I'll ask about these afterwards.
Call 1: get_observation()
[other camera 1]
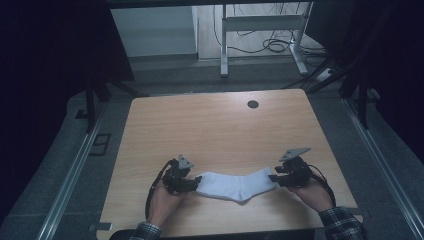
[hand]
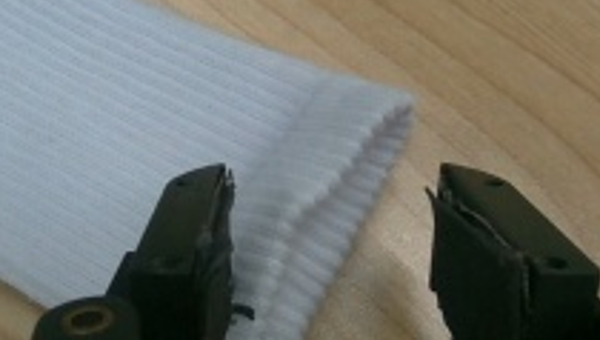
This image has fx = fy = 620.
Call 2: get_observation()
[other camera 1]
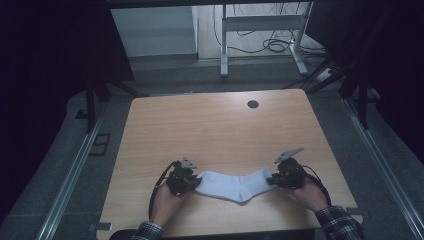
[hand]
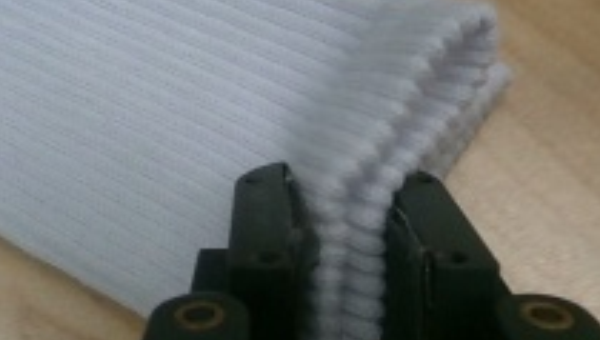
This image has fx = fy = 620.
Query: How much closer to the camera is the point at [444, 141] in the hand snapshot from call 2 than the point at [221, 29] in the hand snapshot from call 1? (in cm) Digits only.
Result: 5.8
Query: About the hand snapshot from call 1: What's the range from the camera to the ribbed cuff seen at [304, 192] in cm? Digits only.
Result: 11.2
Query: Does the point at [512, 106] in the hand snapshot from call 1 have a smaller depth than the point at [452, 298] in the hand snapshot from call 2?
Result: No
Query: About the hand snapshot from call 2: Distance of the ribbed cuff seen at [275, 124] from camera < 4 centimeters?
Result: No
